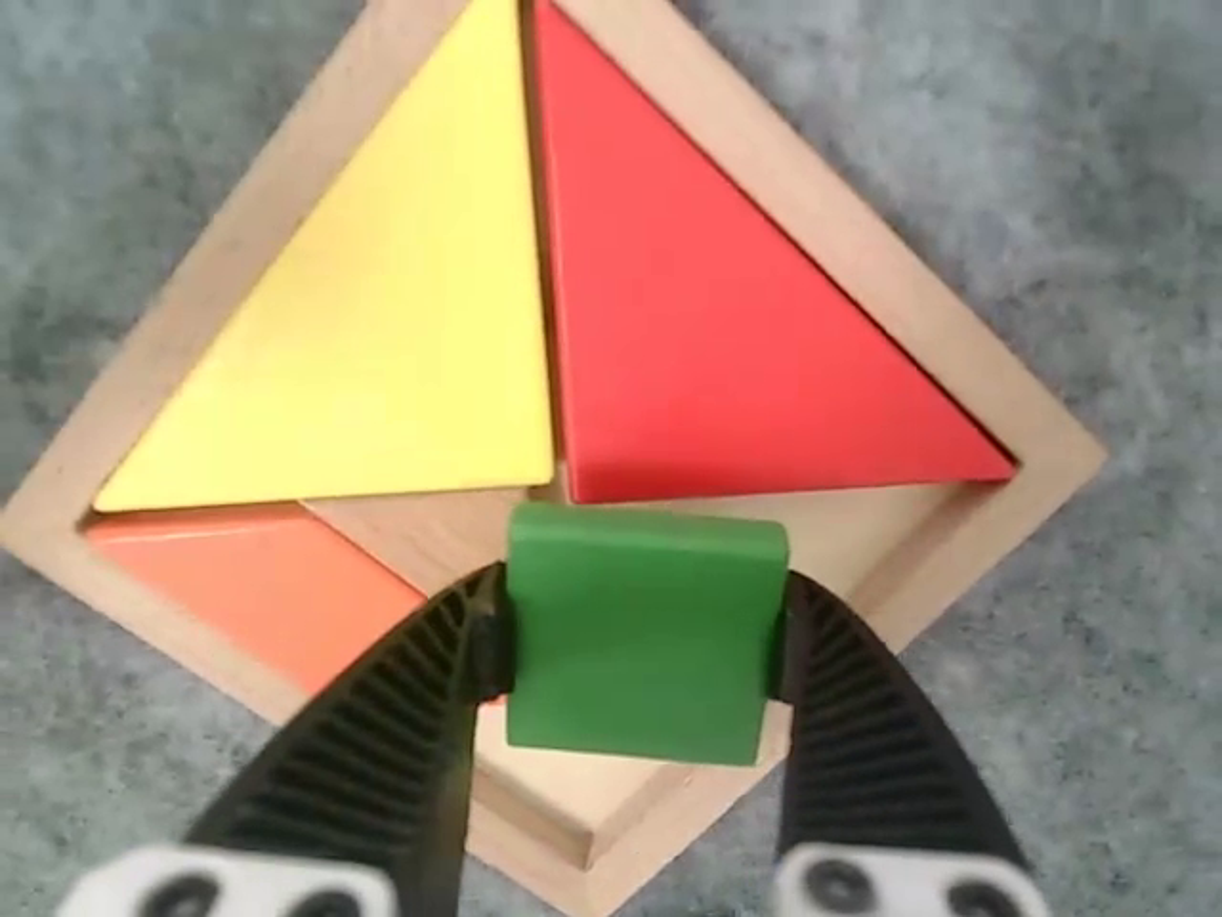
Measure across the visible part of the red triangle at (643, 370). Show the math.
Actual span ≈ 4.5 cm
Endpoints: (563, 452), (780, 232)
Apparent span = √((780 - 563)² + (452 - 232)²) = 309 px
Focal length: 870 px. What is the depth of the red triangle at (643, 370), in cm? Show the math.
Depth = focal length × actual span / apparent span = 870 × 4.5 / 309 = 12.7 cm
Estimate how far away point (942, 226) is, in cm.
13.0
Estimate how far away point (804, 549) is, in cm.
14.3
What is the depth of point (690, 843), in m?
0.165
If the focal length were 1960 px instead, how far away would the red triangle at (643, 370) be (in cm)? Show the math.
Depth = focal length × actual span / apparent span = 1960 × 4.5 / 309 = 28.5 cm
